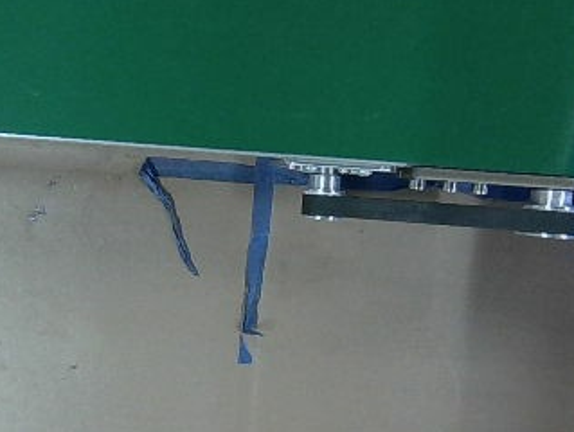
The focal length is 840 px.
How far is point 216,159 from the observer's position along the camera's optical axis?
43.9 centimetres

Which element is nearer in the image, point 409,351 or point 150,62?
point 150,62

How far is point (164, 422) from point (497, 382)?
0.598 ft

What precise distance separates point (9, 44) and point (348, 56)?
0.146 m

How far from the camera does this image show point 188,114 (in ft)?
1.208

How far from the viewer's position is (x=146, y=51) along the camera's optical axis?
1.200 feet

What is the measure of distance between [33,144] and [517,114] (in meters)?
0.234

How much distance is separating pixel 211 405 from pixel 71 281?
0.101 metres

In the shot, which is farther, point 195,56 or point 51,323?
point 51,323

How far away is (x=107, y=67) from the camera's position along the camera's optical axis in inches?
14.32

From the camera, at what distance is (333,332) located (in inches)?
17.76

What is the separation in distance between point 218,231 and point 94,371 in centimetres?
10.0

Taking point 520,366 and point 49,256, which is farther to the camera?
point 520,366

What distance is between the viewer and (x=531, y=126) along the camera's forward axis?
38.8 cm

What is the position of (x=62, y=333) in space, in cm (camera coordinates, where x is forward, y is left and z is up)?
(43.2, 11.9, -6.2)

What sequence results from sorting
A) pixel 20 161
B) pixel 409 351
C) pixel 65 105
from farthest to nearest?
1. pixel 409 351
2. pixel 20 161
3. pixel 65 105

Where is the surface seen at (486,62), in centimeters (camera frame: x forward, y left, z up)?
(38.5, -8.6, 6.6)

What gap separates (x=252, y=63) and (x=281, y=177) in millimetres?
86

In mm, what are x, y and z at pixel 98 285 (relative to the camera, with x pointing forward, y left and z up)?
(434, 100, -36)

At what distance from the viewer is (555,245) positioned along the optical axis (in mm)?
465

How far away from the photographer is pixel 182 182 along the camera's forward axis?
0.437 metres

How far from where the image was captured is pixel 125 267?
43.5 cm

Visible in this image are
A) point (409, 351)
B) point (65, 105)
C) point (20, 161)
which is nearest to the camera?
point (65, 105)
